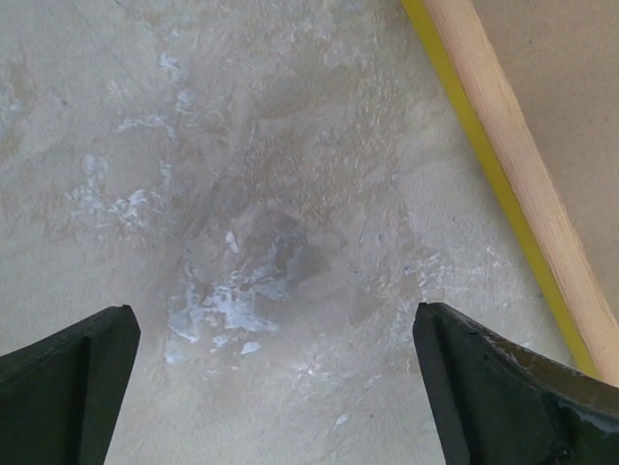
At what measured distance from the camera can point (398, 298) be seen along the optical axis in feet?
0.659

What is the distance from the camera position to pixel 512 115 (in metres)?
0.186

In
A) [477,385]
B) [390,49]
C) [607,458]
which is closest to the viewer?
[607,458]

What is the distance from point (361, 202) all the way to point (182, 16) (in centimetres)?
9.6

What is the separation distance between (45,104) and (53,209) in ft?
0.131

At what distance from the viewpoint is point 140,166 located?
185 millimetres

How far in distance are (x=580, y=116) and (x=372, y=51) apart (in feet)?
0.278

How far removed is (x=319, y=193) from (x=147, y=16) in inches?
3.56

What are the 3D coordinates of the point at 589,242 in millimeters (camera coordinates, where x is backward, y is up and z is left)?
(-199, -4, -114)

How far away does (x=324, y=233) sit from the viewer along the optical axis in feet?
0.635

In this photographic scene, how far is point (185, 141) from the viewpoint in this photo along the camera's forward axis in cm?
18.4

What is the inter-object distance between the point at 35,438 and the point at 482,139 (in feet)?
0.549

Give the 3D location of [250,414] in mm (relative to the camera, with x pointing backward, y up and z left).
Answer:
(-210, -79, 26)

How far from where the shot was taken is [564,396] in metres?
0.078

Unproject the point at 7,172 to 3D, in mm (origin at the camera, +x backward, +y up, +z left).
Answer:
(-184, 23, 117)

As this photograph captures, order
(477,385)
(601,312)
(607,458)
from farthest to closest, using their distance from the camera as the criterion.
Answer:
(601,312)
(477,385)
(607,458)

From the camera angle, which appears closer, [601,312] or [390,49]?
[390,49]

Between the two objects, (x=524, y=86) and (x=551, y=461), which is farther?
(x=524, y=86)

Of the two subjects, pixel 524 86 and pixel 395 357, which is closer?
pixel 524 86

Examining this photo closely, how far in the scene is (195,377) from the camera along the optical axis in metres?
0.205

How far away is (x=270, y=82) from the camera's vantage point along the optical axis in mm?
180

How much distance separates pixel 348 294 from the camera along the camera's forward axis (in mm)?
200

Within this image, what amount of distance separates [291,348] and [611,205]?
14.3 cm
